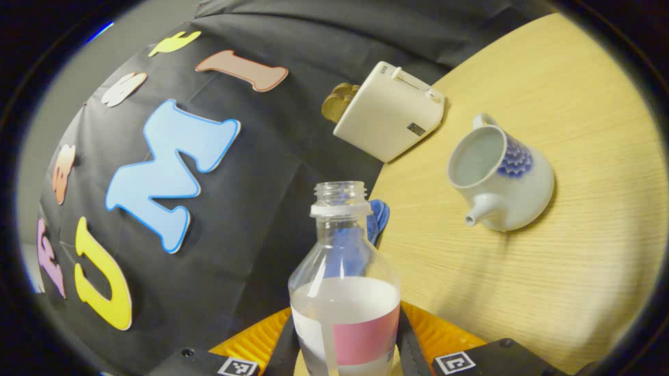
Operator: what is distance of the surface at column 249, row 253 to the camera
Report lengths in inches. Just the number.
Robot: 17.4
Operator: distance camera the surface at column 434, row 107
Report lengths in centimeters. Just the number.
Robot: 34.6
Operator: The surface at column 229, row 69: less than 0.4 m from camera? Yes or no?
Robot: no
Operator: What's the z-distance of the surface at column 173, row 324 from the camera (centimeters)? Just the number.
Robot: 34.1
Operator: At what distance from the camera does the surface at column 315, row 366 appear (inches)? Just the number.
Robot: 3.4
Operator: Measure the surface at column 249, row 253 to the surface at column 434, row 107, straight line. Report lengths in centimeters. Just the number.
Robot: 50.7
